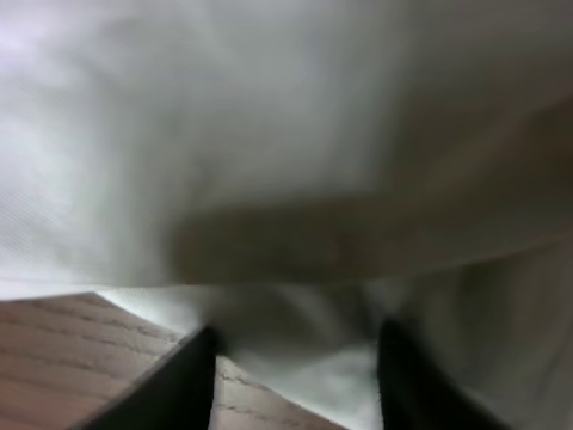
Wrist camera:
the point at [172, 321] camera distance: 9.5 cm
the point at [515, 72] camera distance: 7.7 cm
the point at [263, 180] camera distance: 8.5 cm
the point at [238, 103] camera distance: 8.2 cm
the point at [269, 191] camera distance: 8.6 cm
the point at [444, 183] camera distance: 8.3 cm
